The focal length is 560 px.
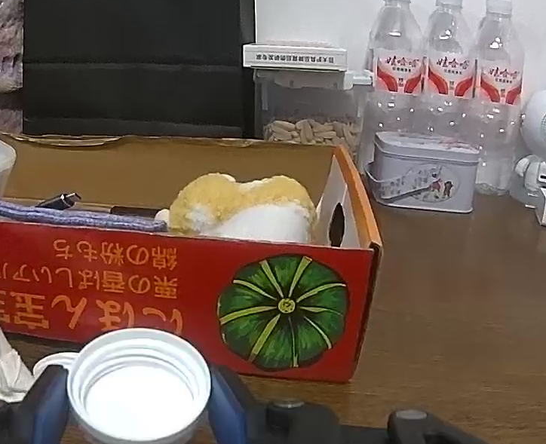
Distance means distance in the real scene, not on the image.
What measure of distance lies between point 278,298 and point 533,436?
0.14 m

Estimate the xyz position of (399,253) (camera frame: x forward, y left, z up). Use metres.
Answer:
(0.443, -0.102, -0.024)

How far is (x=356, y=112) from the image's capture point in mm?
561

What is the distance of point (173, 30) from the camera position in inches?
21.80

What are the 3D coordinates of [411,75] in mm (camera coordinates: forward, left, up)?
(606, -160, 161)

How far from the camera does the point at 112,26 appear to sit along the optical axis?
0.56 m

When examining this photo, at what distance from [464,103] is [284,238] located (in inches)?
14.99

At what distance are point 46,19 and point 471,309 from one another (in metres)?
0.52

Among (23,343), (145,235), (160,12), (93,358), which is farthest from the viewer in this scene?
(160,12)

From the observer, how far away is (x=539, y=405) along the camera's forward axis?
25.7 cm

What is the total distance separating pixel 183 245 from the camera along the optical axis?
24.3cm

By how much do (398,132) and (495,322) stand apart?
31.1 cm

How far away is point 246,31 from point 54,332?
40.4 centimetres

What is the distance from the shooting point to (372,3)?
634 mm

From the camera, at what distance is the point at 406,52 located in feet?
1.99

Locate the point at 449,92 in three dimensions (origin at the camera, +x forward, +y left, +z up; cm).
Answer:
(60.5, -20.4, 14.4)

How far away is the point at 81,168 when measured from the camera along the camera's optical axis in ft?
1.55

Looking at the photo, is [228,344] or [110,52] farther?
[110,52]

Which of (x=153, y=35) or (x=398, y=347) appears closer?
(x=398, y=347)

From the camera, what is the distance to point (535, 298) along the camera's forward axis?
14.96 inches

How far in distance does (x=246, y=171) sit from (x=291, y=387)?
9.36 inches

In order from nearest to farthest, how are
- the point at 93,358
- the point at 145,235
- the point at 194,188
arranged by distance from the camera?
the point at 93,358, the point at 145,235, the point at 194,188

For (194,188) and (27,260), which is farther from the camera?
(194,188)
